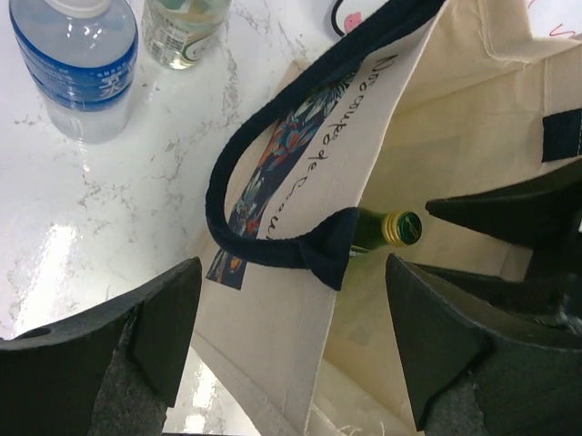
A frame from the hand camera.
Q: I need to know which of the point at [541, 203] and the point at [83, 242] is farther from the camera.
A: the point at [83, 242]
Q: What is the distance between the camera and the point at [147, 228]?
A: ~35.3 centimeters
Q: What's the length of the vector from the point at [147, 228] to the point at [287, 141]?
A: ~16.9 centimeters
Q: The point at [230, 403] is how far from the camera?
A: ~38.3 centimeters
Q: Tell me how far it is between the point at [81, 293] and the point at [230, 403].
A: ~19.1 centimeters
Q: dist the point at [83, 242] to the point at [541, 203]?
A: ~36.1 centimeters
